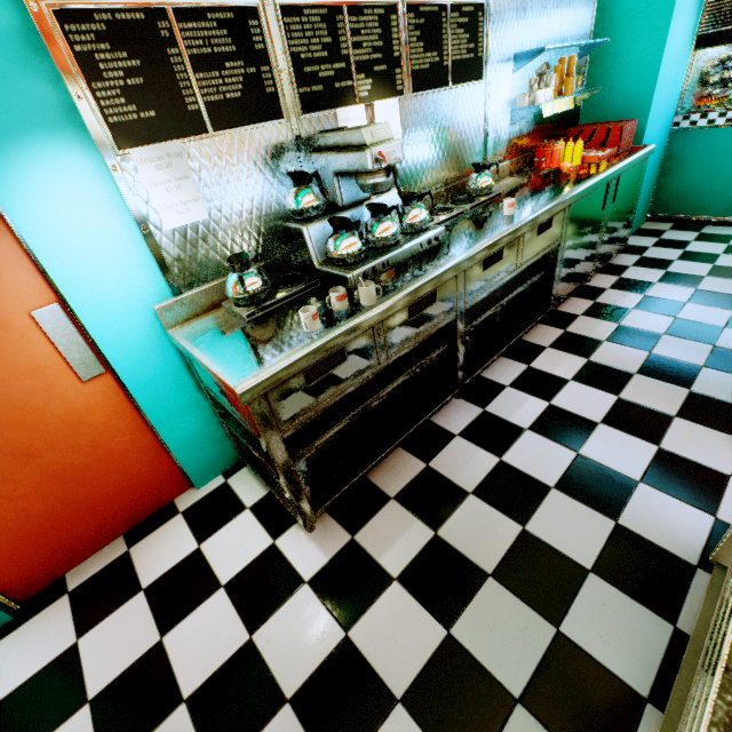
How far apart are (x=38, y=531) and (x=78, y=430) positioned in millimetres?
615

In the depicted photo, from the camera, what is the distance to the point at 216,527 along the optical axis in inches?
90.3

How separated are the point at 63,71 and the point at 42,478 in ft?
6.27

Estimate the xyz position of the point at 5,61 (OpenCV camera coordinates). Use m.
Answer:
(-1.35, -1.14, 1.37)

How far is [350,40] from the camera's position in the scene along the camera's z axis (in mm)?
2178

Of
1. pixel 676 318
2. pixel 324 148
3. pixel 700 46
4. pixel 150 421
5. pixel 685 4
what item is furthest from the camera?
pixel 700 46

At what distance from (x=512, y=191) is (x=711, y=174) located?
333cm

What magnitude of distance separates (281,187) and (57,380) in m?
1.60

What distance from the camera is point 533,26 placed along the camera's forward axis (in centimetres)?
327

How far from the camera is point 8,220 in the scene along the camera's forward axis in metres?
1.54

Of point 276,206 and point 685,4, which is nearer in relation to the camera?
point 276,206

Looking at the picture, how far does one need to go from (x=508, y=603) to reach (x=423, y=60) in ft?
11.1

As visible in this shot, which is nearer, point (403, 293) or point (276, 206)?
point (403, 293)

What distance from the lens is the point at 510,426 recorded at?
8.45 feet

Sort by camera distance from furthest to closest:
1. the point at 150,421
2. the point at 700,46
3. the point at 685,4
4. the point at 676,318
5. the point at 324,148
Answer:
the point at 700,46
the point at 685,4
the point at 676,318
the point at 150,421
the point at 324,148

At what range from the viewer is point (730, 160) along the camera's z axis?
4355 mm

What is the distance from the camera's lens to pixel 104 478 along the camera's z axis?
7.11ft

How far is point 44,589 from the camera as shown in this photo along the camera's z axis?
2.14m

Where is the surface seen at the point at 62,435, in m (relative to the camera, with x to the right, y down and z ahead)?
(-1.62, 0.37, 1.95)

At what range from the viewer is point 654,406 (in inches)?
98.8

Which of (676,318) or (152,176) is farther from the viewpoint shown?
(676,318)

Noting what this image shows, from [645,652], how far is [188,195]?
2.92m

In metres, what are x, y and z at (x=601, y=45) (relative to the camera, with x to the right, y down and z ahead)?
(2.39, -3.26, 3.72)
